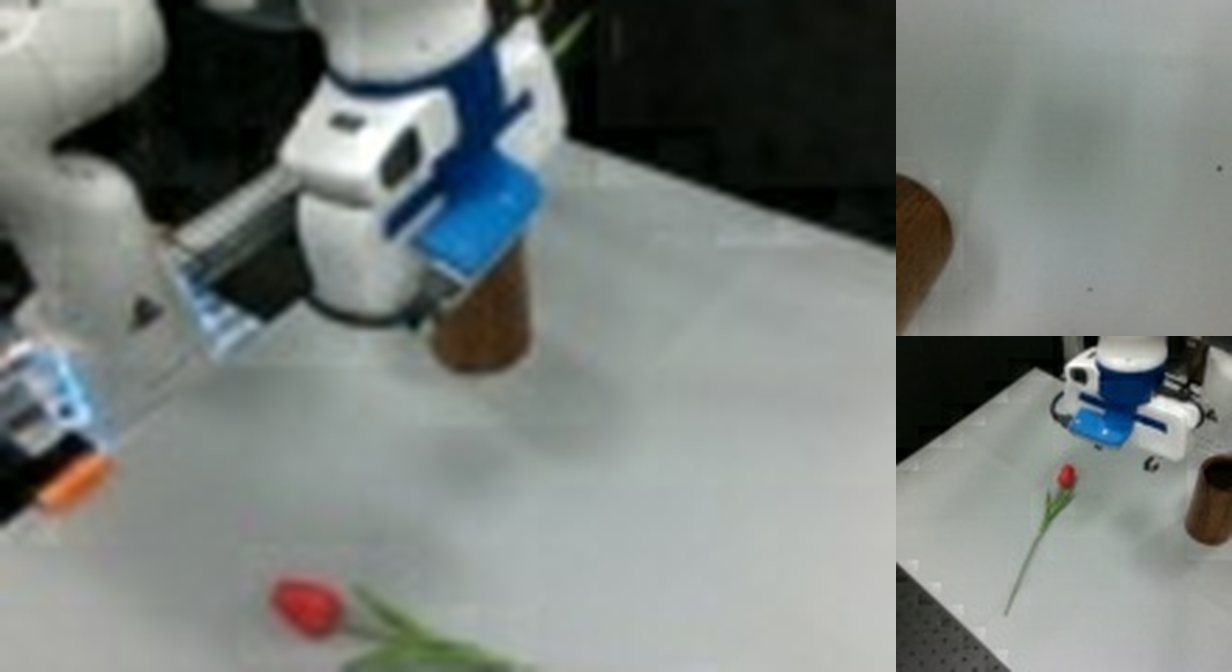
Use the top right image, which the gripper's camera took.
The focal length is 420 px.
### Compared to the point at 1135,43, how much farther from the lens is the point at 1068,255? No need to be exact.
Around 5cm

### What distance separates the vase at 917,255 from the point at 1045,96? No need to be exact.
Around 12cm

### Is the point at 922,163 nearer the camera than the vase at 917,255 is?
No

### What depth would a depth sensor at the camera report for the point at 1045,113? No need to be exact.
Around 26cm

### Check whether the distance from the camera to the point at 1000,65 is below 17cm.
No

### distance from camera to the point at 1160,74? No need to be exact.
Around 25cm

